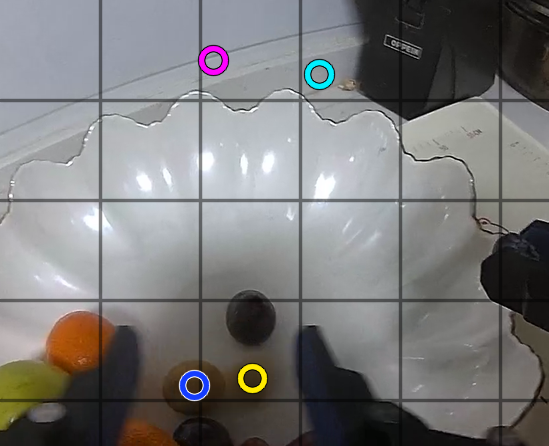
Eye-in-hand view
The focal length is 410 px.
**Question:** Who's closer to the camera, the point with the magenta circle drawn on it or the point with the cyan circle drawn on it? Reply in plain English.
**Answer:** Depth-wise, of the point with the magenta circle drawn on it and the point with the cyan circle drawn on it, the nearer is the point with the magenta circle drawn on it.

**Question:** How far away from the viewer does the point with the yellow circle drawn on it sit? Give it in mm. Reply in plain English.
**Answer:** The point with the yellow circle drawn on it lies at roughly 195 mm from the camera.

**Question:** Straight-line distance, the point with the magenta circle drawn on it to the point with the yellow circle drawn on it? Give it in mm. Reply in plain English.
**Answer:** The Euclidean distance from the point with the magenta circle drawn on it to the point with the yellow circle drawn on it measures 269 mm.

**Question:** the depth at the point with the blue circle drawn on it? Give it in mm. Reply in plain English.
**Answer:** The camera sees the point with the blue circle drawn on it at a depth of 169 mm.

